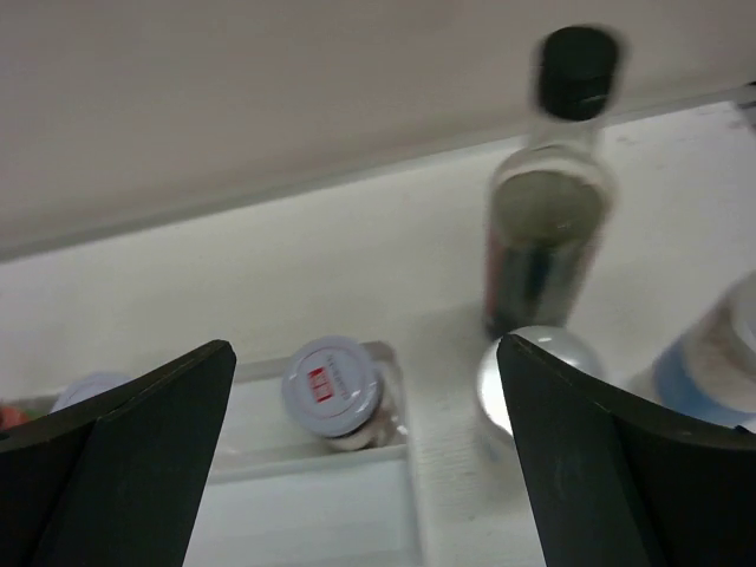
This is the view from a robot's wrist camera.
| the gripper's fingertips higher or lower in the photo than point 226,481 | higher |
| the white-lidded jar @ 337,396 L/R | left |
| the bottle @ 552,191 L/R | right |
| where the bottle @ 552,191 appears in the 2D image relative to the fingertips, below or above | above |
